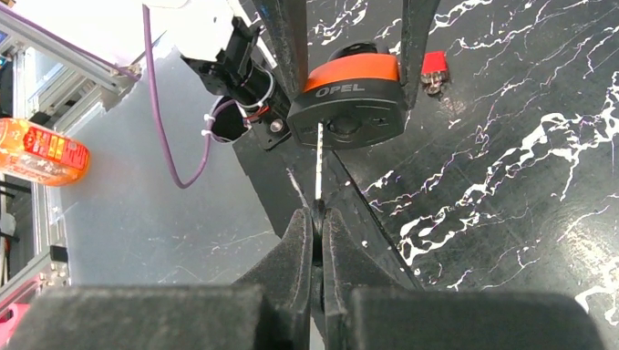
[request] Say whether pixel <62, 277> sits closer to the lens than pixel <111, 346> does.
[reply] no
[request] Is pixel <385, 242> located more distant from the camera compared to pixel <66, 255>?
[reply] no
[request] hey which is further back, pixel <46, 217> or pixel <562, 135>
Use a full sentence.
[reply] Measured from the camera, the farther of pixel <46, 217> and pixel <562, 135> is pixel <46, 217>.
